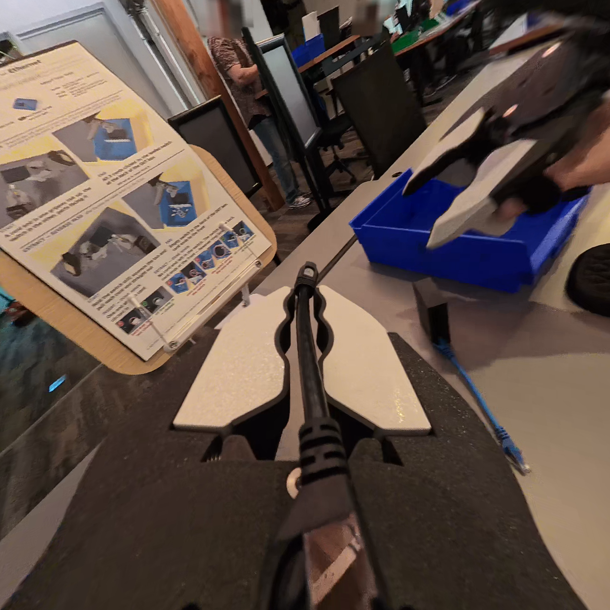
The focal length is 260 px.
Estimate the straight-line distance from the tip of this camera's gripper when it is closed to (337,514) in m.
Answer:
0.109

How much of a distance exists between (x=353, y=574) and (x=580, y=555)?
11.75 inches

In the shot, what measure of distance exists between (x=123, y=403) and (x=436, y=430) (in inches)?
90.71

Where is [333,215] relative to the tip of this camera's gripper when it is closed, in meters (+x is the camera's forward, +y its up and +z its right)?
(0.646, 0.267, 0.090)

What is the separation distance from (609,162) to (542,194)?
0.128ft

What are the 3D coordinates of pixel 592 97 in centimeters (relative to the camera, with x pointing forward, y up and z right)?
(15.5, 12.6, 17.3)

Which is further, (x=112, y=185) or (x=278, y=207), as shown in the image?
(x=278, y=207)

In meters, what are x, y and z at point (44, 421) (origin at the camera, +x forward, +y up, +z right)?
(2.132, -0.970, -2.169)

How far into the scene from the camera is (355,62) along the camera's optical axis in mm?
2594

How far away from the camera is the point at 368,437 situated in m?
0.064

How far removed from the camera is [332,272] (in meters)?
0.587

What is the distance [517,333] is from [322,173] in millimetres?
2682

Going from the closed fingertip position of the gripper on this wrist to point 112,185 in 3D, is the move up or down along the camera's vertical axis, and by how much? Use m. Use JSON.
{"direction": "up", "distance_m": 0.166}

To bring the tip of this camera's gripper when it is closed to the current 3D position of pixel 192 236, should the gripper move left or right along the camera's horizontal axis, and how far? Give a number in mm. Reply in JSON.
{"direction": "left", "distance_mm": 183}

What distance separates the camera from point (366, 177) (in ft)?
8.998

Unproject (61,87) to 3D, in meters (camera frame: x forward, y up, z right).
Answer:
(0.377, 0.320, -0.359)

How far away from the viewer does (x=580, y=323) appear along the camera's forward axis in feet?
1.005

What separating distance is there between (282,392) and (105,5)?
4.721m

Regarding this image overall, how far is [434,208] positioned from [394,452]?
628mm

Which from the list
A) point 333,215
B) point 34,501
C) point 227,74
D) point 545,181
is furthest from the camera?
point 227,74

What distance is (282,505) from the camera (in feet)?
0.152

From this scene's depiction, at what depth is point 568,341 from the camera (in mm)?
299

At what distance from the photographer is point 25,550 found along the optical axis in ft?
1.339

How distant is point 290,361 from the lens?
0.454 m

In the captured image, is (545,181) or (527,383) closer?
(545,181)

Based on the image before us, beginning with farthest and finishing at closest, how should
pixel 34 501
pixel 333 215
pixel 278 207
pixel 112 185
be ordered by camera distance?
pixel 278 207 > pixel 34 501 > pixel 333 215 > pixel 112 185
